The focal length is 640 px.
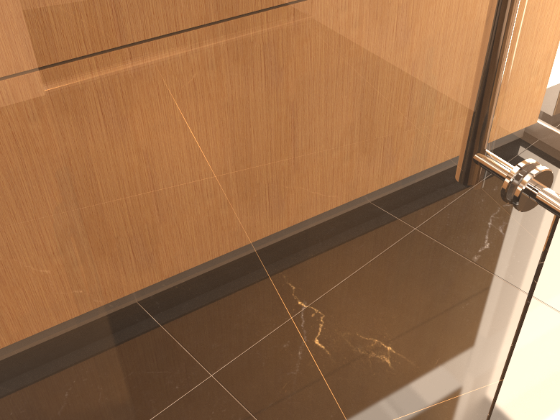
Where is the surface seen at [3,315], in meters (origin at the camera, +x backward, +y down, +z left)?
(-0.36, 0.06, 0.16)

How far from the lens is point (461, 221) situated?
0.58 metres

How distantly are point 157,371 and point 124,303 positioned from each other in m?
0.08

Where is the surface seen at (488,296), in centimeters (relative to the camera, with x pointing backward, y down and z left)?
(-69, 9, -22)

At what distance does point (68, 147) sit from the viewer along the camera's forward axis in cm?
32

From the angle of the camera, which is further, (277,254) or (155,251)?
(277,254)

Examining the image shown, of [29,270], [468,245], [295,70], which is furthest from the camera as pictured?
[468,245]

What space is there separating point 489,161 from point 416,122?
4.6 inches

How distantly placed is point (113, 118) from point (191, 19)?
0.06 metres

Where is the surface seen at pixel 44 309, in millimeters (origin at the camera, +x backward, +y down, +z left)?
(-371, 58, 138)

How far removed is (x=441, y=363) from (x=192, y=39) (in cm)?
52

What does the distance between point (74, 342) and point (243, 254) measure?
0.41ft

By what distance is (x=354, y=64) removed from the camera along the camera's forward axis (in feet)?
1.32

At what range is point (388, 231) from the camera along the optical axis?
0.52 metres

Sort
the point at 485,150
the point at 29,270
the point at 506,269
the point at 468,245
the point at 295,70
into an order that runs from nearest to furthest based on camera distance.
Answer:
the point at 29,270 → the point at 295,70 → the point at 485,150 → the point at 468,245 → the point at 506,269

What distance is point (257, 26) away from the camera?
35cm

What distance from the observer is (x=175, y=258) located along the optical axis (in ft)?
1.33

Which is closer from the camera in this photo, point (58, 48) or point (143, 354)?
point (58, 48)

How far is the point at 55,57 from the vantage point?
0.30m

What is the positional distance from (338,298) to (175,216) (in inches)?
7.8

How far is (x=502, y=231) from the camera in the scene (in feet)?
2.06

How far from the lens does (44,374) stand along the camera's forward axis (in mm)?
399

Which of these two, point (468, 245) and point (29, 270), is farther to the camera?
point (468, 245)
